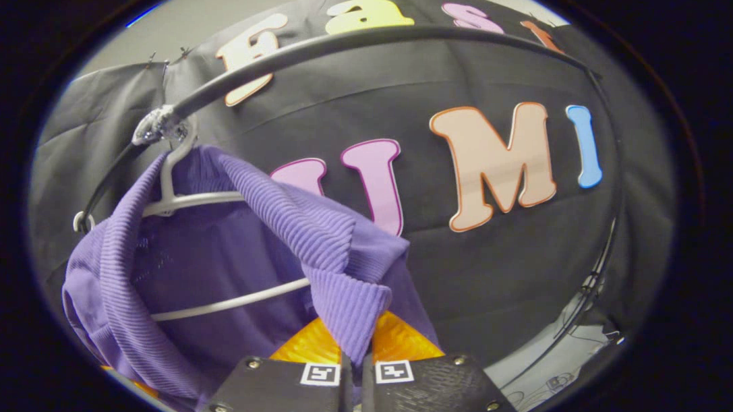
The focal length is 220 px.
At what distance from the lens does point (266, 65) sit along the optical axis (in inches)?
4.00

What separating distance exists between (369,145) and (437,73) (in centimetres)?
26.1

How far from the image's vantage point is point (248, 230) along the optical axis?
5.90 inches

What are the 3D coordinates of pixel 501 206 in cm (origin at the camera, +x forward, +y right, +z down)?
(44.7, 32.6, -0.4)

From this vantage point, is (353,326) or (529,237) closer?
(353,326)

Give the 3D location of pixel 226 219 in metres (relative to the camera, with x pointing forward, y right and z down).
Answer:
(0.142, -0.109, 0.011)

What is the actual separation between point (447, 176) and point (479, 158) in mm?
88

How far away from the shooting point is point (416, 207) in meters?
0.472

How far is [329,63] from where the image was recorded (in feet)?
1.332

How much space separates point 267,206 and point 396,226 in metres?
0.408

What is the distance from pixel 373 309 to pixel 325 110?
0.467m

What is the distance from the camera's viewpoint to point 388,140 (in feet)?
1.424

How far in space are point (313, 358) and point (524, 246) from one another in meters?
0.616

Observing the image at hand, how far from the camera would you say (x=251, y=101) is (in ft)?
1.438

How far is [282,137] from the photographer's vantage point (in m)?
0.459

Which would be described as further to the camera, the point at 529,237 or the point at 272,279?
the point at 529,237

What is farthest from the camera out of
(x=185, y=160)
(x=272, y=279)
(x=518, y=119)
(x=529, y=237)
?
(x=529, y=237)

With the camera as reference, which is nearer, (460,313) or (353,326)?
(353,326)

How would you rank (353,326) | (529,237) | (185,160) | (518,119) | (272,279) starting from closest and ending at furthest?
(353,326)
(185,160)
(272,279)
(518,119)
(529,237)

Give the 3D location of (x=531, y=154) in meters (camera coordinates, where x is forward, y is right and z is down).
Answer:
(0.402, 0.408, -0.149)

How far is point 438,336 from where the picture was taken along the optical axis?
55.4 centimetres

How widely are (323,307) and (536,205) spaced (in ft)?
1.941

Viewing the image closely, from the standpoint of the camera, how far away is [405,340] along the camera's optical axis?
0.083m
